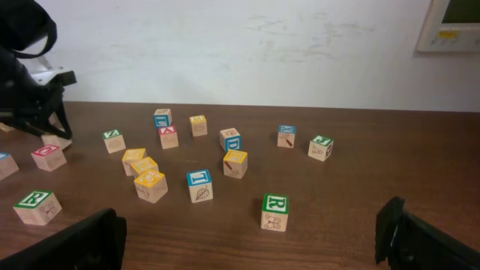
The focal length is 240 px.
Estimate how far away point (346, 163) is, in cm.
42.0
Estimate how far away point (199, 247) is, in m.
0.278
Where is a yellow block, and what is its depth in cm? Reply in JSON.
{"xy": [235, 156], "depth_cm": 38.0}
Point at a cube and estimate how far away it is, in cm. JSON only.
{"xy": [199, 178], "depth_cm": 33.3}
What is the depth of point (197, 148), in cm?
46.4
